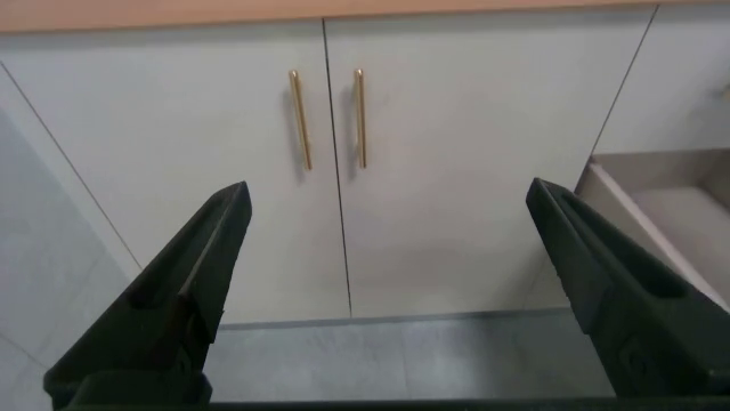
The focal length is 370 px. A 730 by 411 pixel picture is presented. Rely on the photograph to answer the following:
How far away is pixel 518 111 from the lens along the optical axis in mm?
518

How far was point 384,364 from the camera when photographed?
35.17 inches

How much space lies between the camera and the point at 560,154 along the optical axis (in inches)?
22.67

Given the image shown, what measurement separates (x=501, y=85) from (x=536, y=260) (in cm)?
41.2

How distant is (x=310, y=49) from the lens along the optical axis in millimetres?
444

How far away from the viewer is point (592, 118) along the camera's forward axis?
535 mm

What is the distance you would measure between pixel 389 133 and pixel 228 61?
22.8 centimetres

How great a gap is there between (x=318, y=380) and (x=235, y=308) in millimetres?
264

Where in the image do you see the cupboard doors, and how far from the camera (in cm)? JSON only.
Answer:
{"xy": [341, 171], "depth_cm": 57.5}

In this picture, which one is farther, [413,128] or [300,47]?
[413,128]

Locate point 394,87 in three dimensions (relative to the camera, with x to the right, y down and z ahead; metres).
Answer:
(0.039, -0.161, 0.483)

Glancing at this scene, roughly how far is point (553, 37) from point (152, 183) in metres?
0.59

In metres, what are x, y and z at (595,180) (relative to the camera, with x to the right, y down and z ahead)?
(0.377, -0.049, 0.598)

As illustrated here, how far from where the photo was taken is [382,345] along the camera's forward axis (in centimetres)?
92.8

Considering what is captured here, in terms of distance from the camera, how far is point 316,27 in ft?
1.40

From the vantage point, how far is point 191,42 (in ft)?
1.40

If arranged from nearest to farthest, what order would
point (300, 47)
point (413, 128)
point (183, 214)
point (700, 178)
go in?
1. point (300, 47)
2. point (413, 128)
3. point (183, 214)
4. point (700, 178)
